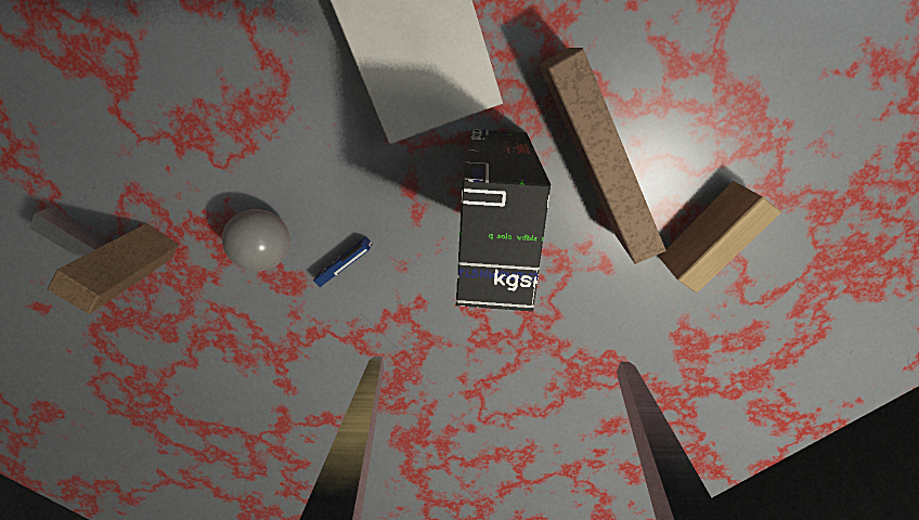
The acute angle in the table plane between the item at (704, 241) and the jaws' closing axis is 58 degrees.
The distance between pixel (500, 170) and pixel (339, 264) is 17.0 cm.
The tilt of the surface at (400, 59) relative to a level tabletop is 0 degrees.
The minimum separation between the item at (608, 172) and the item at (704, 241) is 2.8 cm.
